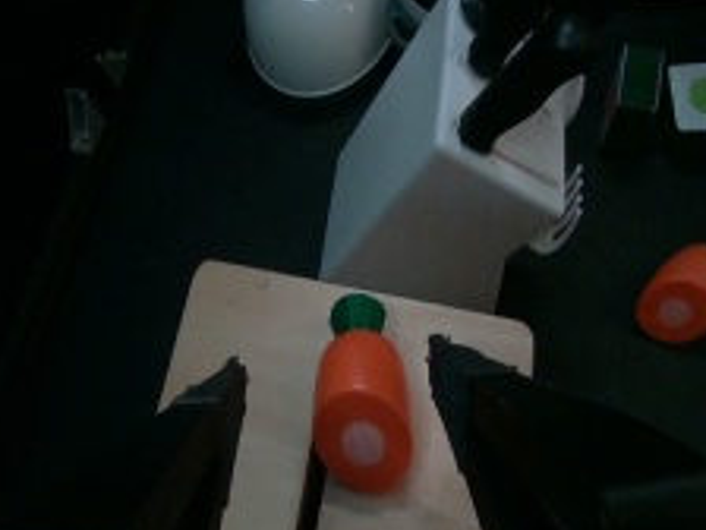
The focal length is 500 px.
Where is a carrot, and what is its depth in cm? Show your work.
Location: (364, 433)
Opposite edges: (316, 392), (405, 392)
Size in pixels = 405 - 316 = 89 px
Physical size ~ 2.8 cm
Distance from the camera = focal length * physical size / size in pixels = 500 * 2.8 / 89 = 15.7 cm
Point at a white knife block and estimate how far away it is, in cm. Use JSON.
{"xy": [417, 212], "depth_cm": 22.0}
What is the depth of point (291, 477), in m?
0.183
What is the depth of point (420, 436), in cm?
17.9
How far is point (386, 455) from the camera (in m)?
0.161
